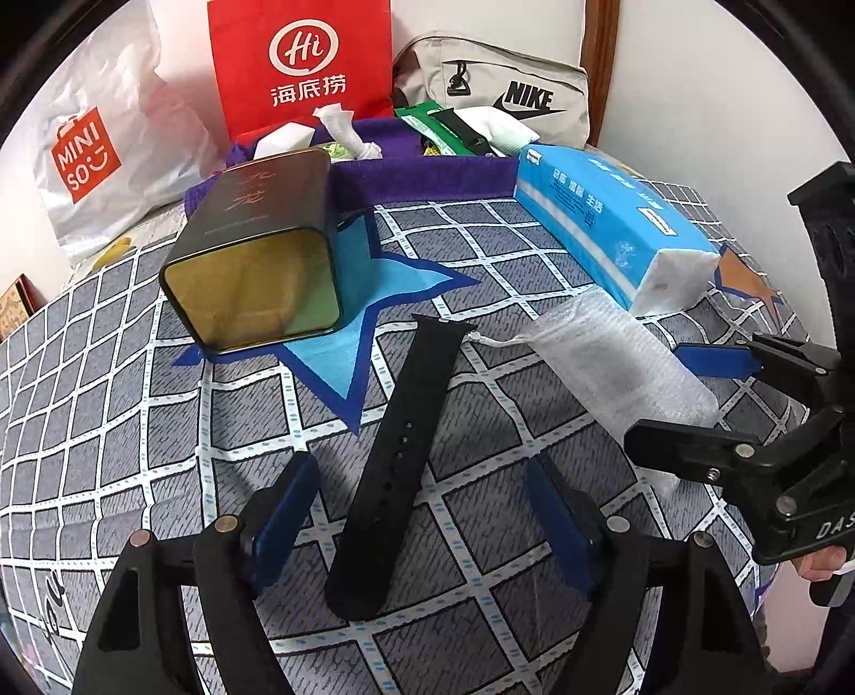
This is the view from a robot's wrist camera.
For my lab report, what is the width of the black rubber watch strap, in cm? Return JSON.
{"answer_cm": 2.1}
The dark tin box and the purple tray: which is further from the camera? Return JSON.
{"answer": "purple tray"}
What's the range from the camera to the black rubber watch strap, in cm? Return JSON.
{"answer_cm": 12.0}
